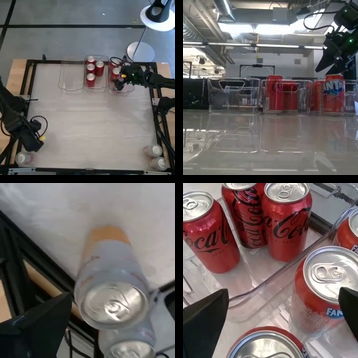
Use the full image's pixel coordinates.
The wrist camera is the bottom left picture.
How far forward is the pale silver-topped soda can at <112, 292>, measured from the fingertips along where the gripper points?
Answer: 1.2 cm
